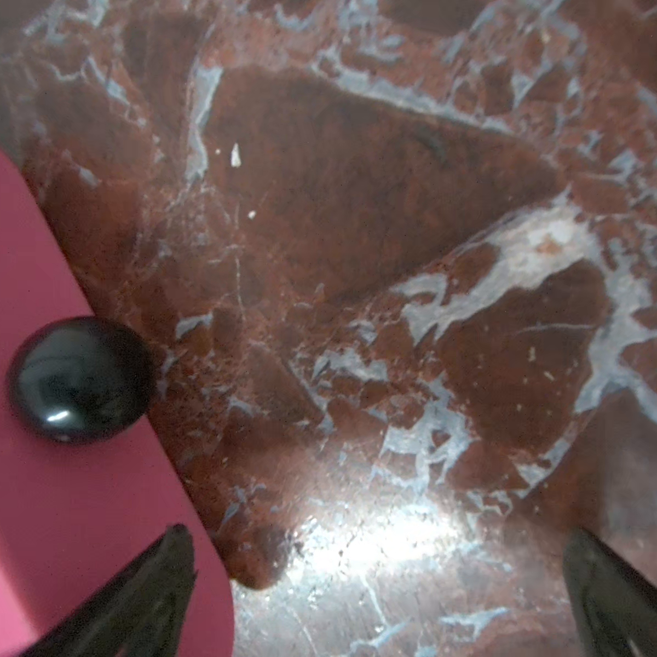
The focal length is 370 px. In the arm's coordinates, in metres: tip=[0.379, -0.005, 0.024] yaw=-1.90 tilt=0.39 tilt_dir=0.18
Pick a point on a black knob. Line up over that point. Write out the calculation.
Black knob: pixel (81, 381)
Spot straight below the gripper: (387, 504)
Offset right in the picture ≈ -0.069 m
Offset up in the picture ≈ 0.039 m
Picture right, in the arm's axes = (cos(yaw), sin(yaw)) = (cos(-1.90), sin(-1.90)) = (-0.323, -0.946)
Picture up, in the arm's axes = (-sin(yaw), cos(yaw)) = (0.946, -0.323)
Move = offset right · picture right + offset up · picture up = -0.069 · (-0.323, -0.946) + 0.039 · (0.946, -0.323) = (0.059, 0.053) m
New position = tip + move = (0.379, -0.005) + (0.059, 0.053) = (0.438, 0.048) m
Distance to move = √(0.059² + 0.053²) = 0.079 m
Lined up before moving (within 0.02 m)? 0.079 ≥ 0.02, so no
